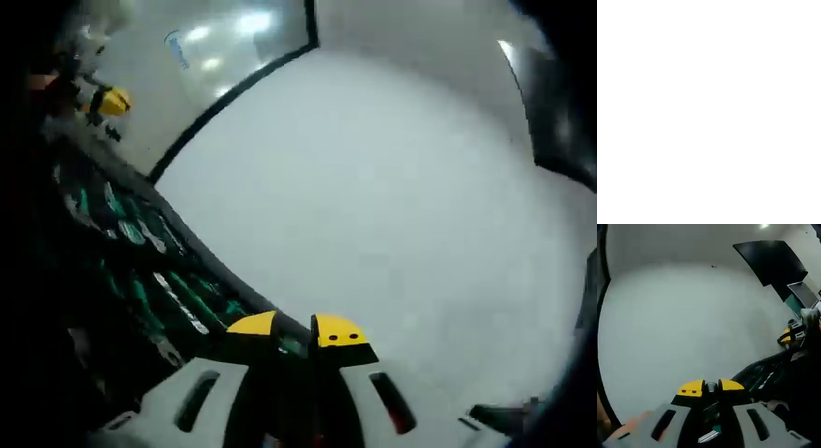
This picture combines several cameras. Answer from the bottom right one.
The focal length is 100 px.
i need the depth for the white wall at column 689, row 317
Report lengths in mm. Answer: 838 millimeters
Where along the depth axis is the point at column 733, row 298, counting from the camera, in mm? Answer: 1231 millimeters
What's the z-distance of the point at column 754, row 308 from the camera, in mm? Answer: 1341 millimeters
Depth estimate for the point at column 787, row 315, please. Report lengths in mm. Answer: 1597 millimeters
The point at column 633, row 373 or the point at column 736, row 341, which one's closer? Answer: The point at column 633, row 373
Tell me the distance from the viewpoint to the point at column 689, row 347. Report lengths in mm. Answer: 726 millimeters
